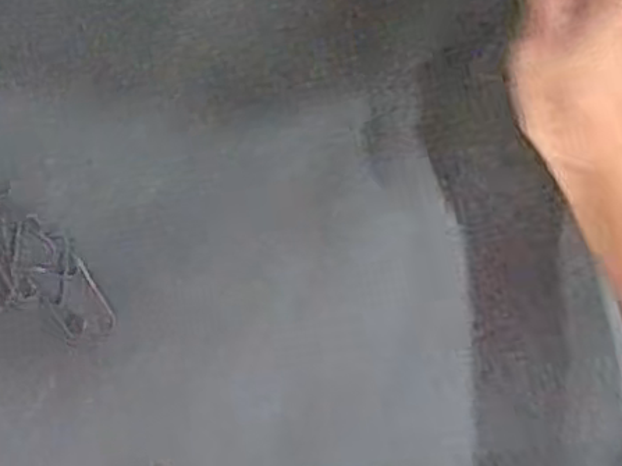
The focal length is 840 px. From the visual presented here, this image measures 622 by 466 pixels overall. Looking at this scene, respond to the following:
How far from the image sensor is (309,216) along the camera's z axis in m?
0.44

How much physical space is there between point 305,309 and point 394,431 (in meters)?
0.07

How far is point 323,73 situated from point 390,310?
122 mm

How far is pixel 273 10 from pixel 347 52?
0.138 ft

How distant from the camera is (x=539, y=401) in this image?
0.45 m

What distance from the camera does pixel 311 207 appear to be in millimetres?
436

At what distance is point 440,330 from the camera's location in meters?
0.44

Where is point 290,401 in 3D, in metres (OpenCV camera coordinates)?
(-0.013, 0.084, 0.449)

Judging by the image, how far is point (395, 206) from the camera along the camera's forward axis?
435 mm

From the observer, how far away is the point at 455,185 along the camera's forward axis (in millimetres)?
438

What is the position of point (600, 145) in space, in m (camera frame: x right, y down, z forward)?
(0.111, -0.036, 0.366)

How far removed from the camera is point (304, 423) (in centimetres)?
45.1

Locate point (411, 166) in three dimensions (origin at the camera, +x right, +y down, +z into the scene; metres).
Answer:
(0.046, -0.034, 0.432)

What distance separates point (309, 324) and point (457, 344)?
70 mm

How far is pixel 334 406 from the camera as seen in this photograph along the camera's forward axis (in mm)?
451

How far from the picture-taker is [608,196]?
0.37 metres

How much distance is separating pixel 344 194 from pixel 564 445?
157mm
